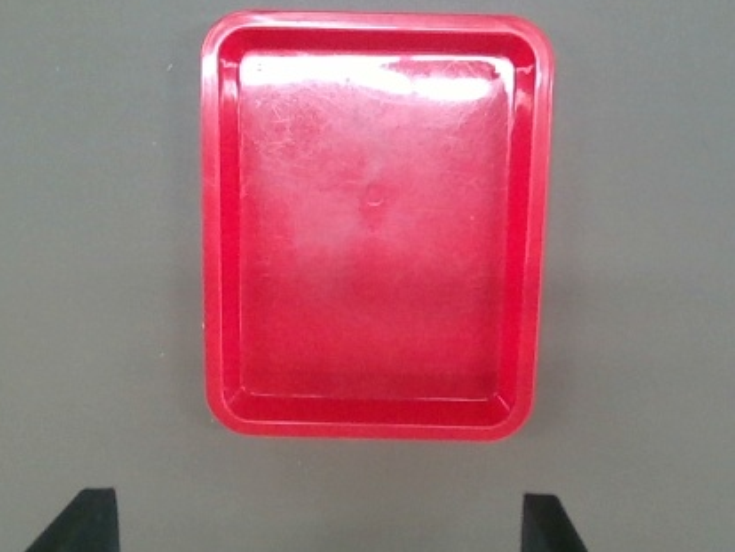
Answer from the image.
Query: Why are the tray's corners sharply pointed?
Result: They aren't; the tray's outer corners are rounded.
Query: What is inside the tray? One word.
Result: Nothing
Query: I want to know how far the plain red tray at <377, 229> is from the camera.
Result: Estimated at 55.9cm.
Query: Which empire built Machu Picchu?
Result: The Inca Empire built Machu Picchu in the 15th century.
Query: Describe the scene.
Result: A shiny red rectangular tray with rounded corners lies on a plain grey surface, with light reflecting off its far end. It is empty and has some fine scratches. Two dark gripper fingertips show at the bottom edge of the view.
